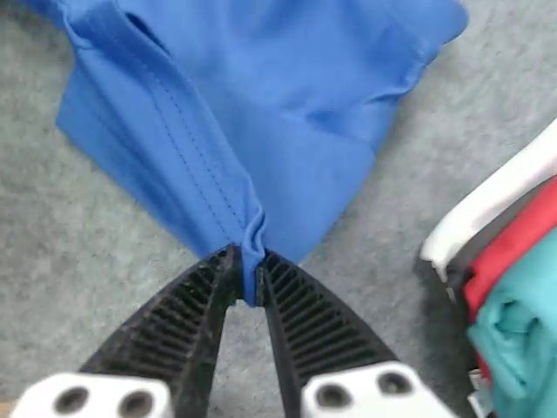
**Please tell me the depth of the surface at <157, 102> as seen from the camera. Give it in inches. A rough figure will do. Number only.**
7

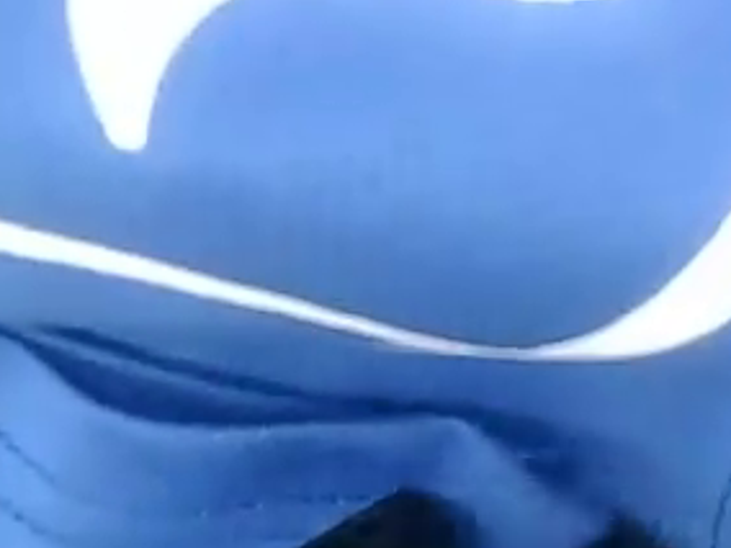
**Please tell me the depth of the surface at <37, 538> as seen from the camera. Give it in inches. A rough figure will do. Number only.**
5

